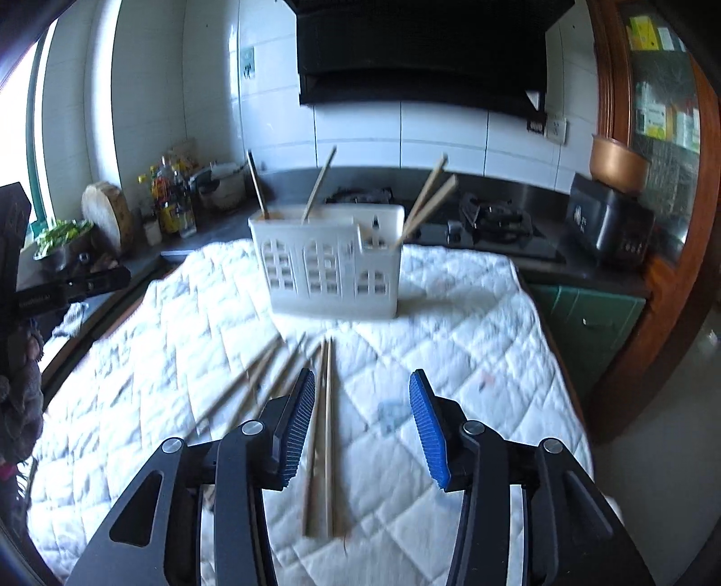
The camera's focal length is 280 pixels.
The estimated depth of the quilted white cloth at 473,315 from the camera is 0.386m.
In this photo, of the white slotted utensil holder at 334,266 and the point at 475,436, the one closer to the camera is the point at 475,436.
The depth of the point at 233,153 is 0.995m.
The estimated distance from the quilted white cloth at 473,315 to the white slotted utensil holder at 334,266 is 0.215m.
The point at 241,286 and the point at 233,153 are 0.891m apart.
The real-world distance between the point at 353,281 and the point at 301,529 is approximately 0.283m.
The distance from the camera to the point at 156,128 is 0.747m.
